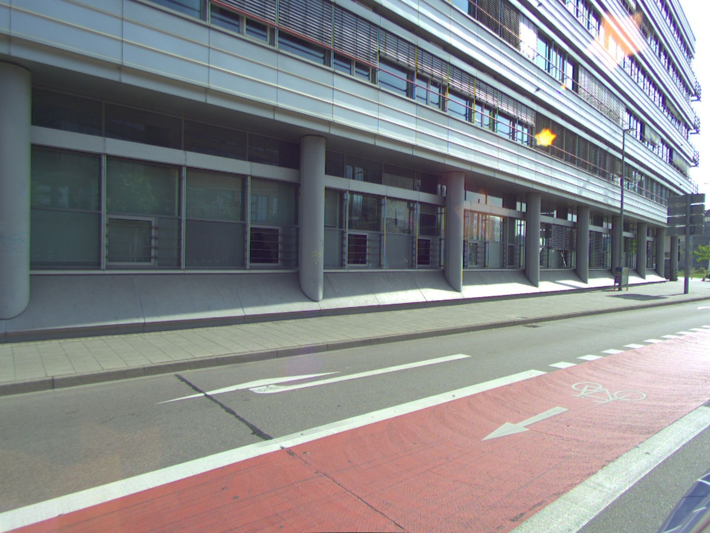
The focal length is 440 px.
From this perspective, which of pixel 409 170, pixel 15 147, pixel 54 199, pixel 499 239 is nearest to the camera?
pixel 15 147

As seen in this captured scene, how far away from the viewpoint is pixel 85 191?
28.1 feet

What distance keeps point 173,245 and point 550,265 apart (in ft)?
59.5

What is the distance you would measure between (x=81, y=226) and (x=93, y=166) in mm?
1173

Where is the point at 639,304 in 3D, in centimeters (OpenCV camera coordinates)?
(1086, 137, 1673)

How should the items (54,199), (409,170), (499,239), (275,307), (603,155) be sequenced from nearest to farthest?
1. (54,199)
2. (275,307)
3. (409,170)
4. (499,239)
5. (603,155)

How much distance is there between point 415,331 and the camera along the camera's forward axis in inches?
363

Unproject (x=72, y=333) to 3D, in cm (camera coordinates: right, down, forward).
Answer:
(-481, 110, 754)

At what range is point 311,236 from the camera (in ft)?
35.4

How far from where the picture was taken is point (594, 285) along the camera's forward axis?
23.0 m

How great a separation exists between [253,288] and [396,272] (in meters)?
5.00

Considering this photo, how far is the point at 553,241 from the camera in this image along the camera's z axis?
21.4 metres

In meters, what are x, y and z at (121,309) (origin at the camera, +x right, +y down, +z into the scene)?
(-4.29, 0.76, 8.15)

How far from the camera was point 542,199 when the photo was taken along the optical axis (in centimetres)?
2101

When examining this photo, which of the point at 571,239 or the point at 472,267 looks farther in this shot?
the point at 571,239

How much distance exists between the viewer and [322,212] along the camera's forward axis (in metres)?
10.9

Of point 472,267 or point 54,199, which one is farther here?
point 472,267

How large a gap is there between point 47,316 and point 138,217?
8.18ft

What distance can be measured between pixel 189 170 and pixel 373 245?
5664mm

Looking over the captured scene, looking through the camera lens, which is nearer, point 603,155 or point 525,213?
point 525,213

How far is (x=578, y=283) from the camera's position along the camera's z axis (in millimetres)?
21957

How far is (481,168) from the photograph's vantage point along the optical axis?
48.7 ft

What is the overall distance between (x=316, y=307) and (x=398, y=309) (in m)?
2.74
